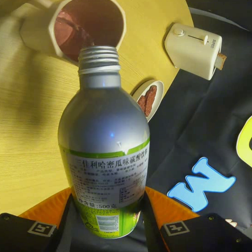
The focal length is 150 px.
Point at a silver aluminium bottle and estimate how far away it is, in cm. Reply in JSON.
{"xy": [104, 141], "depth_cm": 7.8}
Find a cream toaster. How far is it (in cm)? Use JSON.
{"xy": [192, 50], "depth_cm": 30.3}
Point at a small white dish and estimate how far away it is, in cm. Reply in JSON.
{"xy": [158, 93], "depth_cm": 52.8}
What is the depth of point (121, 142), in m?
0.080
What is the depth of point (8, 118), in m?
0.212
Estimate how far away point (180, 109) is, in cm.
65.6
